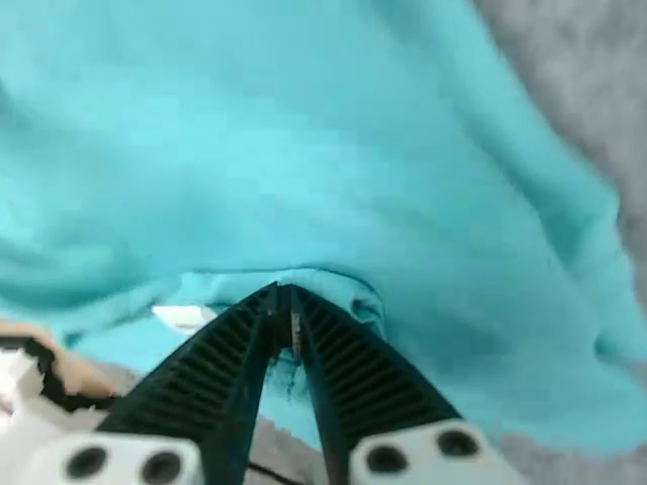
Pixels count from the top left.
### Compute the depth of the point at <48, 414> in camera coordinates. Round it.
9 in

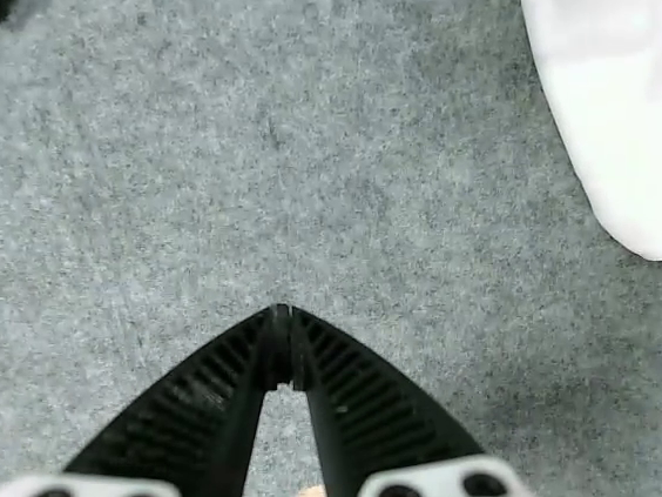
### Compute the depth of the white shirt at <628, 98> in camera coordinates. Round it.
8 in

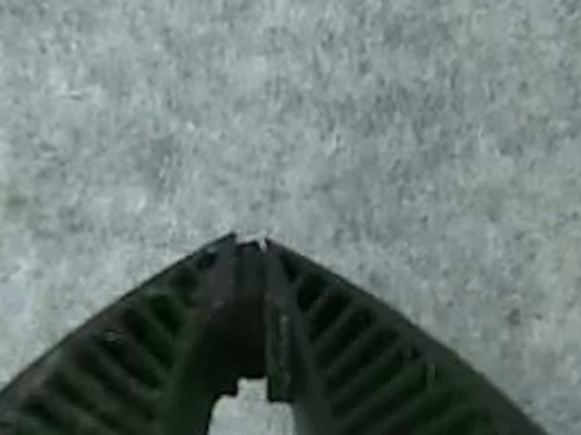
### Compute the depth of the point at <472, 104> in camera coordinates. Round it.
6 in

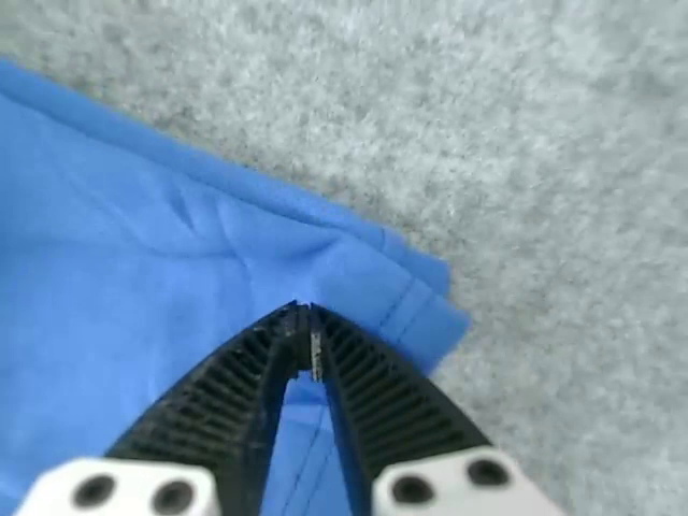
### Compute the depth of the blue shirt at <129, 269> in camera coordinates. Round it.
5 in

